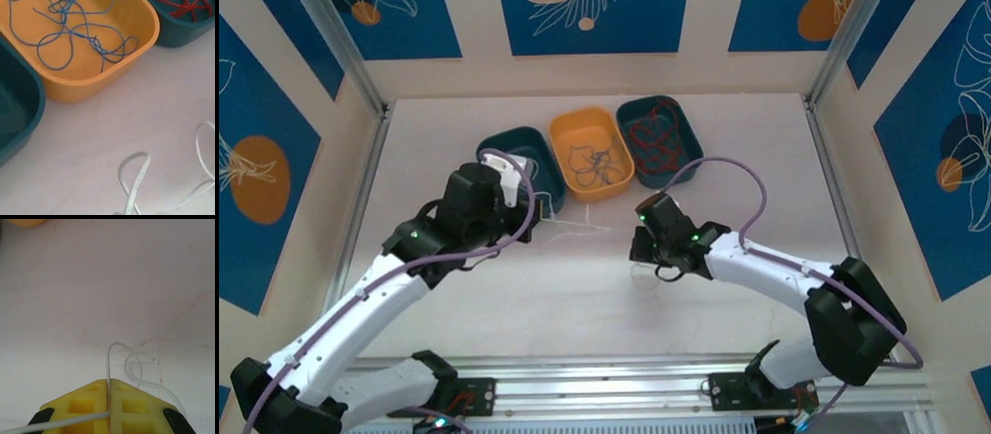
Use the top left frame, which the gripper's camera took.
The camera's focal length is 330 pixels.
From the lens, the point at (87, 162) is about 35.1 centimetres away.
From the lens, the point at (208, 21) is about 39.2 centimetres away.
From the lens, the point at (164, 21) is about 38.9 centimetres away.
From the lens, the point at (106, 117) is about 37.9 centimetres away.
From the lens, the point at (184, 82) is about 42.6 centimetres away.
